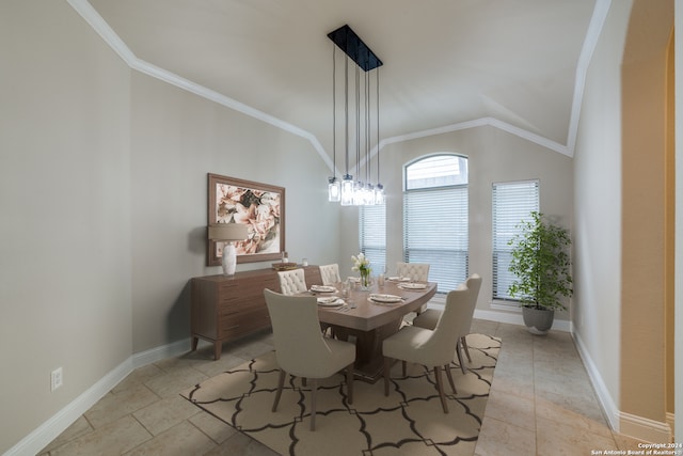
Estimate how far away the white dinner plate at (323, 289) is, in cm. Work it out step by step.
Edges: (309, 289), (337, 290)
True size ≈ 29.7 cm
Size in pixels = sqrt((337 - 309)^2 + (290 - 289)^2) = 28 px
Focal length ≈ 290 px
Distance = focal length * true size / size in pixels = 290 * 29.7 / 28 = 307.6 cm
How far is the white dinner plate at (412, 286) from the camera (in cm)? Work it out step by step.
Edges: (398, 285), (426, 286)
True size ≈ 32.0 cm
Size in pixels = sqrt((426 - 398)^2 + (286 - 285)^2) = 28 px
Distance = focal length * true size / size in pixels = 290 * 32.0 / 28 = 331.4 cm
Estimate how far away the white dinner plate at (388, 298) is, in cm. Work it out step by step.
Edges: (369, 297), (402, 300)
True size ≈ 30.9 cm
Size in pixels = sqrt((402 - 369)^2 + (300 - 297)^2) = 33 px
Distance = focal length * true size / size in pixels = 290 * 30.9 / 33 = 271.5 cm
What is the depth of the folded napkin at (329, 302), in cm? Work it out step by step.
Edges: (316, 301), (344, 301)
True size ≈ 24.9 cm
Size in pixels = 344 - 316 = 28 px
Distance = focal length * true size / size in pixels = 290 * 24.9 / 28 = 257.9 cm
